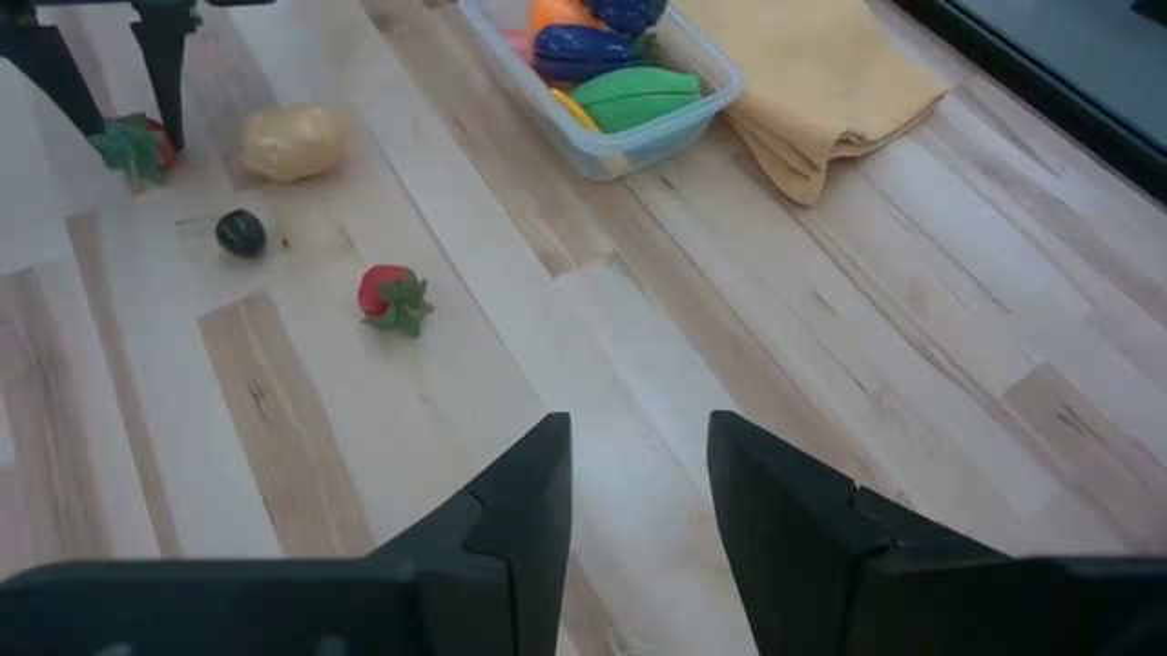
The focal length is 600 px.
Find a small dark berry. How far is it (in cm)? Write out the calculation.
Pixel: (241, 234)
Opposite edges: (227, 250), (257, 219)
Size in the image = sqrt((257 - 227)^2 + (250 - 219)^2) = 43 px
Physical size ≈ 2.3 cm
Distance = focal length * physical size / size in the image = 600 * 2.3 / 43 = 32.1 cm
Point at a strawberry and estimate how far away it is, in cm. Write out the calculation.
Pixel: (391, 292)
Opposite edges: (358, 290), (433, 306)
Size in the image = sqrt((433 - 358)^2 + (306 - 290)^2) = 77 px
Physical size ≈ 3.8 cm
Distance = focal length * physical size / size in the image = 600 * 3.8 / 77 = 29.6 cm
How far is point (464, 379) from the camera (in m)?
0.307
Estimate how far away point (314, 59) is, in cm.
41.7
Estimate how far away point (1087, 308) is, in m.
0.363
